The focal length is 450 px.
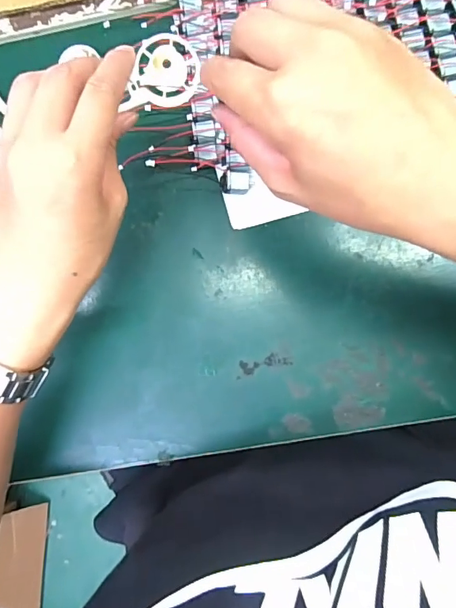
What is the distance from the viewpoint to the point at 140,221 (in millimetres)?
391

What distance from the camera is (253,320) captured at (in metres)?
0.38

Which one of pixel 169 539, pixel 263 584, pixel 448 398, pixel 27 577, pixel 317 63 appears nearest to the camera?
pixel 317 63

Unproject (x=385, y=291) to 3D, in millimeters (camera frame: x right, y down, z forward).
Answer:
(130, -10, 379)

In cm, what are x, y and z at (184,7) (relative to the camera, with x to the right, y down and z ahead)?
(-3.8, -26.1, 38.1)

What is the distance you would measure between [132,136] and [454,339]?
1.039 ft

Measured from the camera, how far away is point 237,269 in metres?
0.39

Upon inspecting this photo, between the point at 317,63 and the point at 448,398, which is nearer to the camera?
the point at 317,63

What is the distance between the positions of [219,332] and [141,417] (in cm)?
9.8

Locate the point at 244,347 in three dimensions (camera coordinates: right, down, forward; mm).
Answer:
(14, 36, 383)

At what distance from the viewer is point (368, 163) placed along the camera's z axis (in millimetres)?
191

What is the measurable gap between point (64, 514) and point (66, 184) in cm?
107.5

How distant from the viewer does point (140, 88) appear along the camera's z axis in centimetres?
27.1

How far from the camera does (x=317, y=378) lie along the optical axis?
15.03 inches

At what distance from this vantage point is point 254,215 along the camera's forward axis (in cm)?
38.4

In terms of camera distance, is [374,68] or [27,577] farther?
[27,577]

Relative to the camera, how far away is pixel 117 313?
15.48 inches

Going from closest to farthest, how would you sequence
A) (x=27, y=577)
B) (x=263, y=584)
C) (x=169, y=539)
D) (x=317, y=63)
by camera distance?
1. (x=317, y=63)
2. (x=263, y=584)
3. (x=169, y=539)
4. (x=27, y=577)

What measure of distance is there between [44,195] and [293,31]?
0.14 m

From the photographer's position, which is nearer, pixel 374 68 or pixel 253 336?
pixel 374 68

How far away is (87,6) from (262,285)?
0.31m

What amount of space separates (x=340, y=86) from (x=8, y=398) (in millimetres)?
242

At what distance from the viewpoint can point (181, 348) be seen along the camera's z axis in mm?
385
